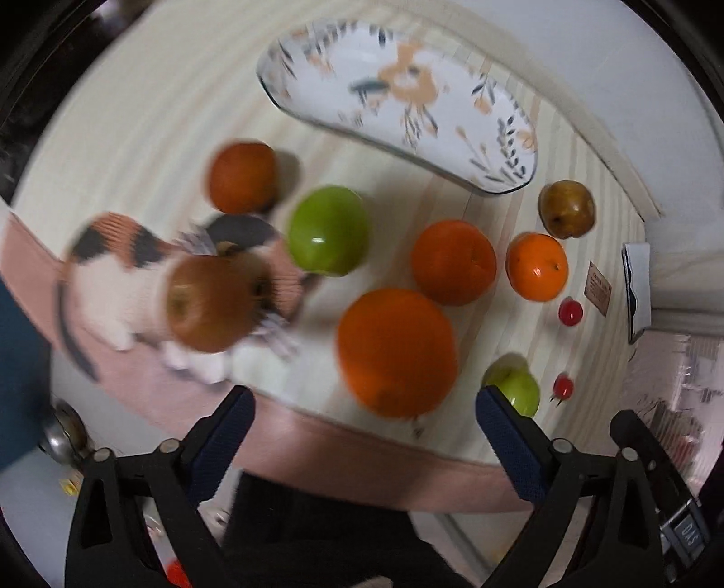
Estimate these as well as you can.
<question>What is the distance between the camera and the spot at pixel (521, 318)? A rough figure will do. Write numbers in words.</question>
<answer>twenty-three centimetres</answer>
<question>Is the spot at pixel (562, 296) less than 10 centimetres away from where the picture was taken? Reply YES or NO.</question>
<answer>NO</answer>
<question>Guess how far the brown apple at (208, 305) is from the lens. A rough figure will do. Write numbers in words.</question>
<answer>thirteen centimetres</answer>
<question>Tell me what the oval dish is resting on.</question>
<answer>The oval dish is resting on a striped cloth on the table.</answer>
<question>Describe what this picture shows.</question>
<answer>A gripper hovers over a table with a striped, cat-patterned cloth, where orange, green and brownish fruits and two small red ones are scattered near a patterned dish.</answer>
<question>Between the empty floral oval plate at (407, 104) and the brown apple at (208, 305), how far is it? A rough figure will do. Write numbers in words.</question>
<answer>twenty-two centimetres</answer>
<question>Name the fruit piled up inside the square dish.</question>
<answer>The dish is oval, and it's empty.</answer>
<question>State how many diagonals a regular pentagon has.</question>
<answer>A regular pentagon has five diagonals.</answer>
